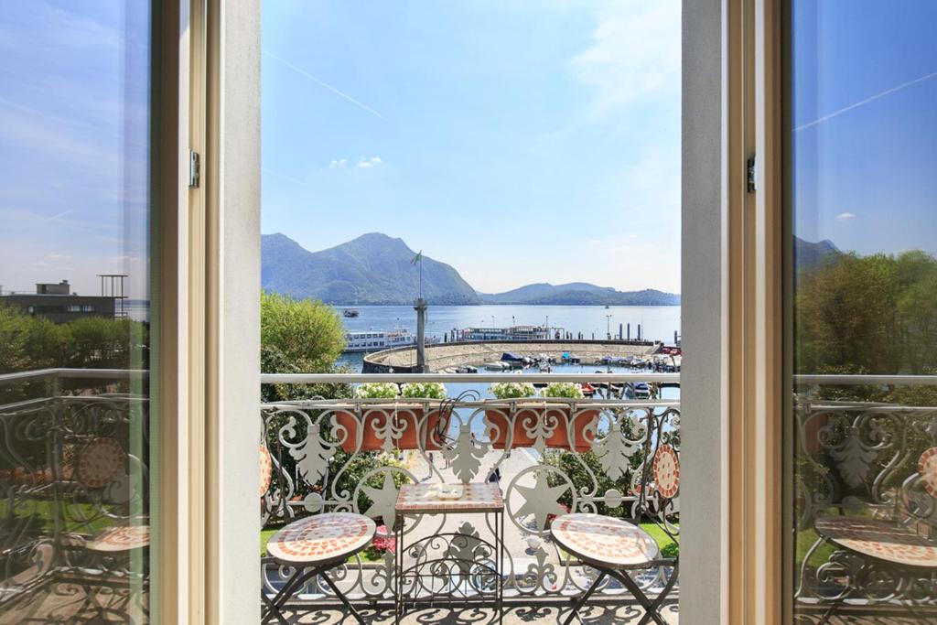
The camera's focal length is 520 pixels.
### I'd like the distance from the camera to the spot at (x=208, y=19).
~2.39m

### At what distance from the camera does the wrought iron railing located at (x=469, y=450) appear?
~3.61m

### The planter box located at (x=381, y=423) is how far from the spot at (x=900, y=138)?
~3.16m

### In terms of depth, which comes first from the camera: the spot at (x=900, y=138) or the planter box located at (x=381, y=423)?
the spot at (x=900, y=138)

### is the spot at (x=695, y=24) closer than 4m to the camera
yes

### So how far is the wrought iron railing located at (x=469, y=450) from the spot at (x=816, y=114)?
~2.70m

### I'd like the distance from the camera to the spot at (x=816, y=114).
~2.13m

